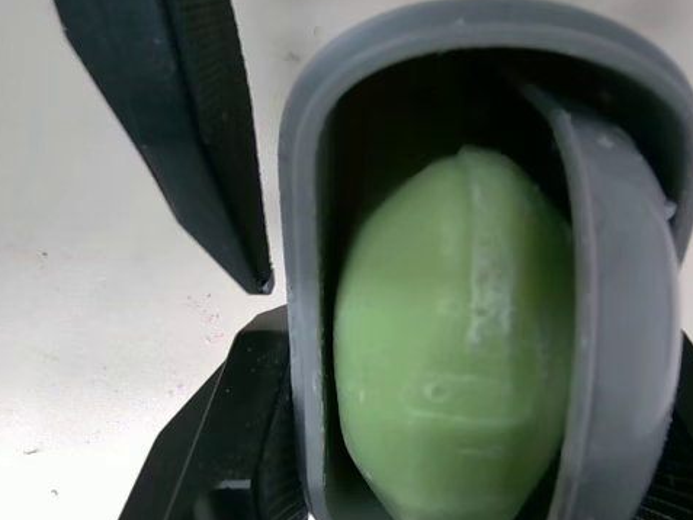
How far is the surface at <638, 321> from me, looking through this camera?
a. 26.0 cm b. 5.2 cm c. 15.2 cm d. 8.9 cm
b

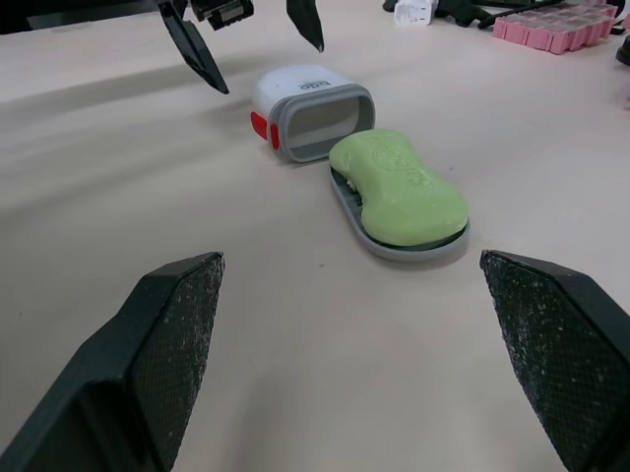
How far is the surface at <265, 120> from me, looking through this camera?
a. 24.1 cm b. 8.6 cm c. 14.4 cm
a

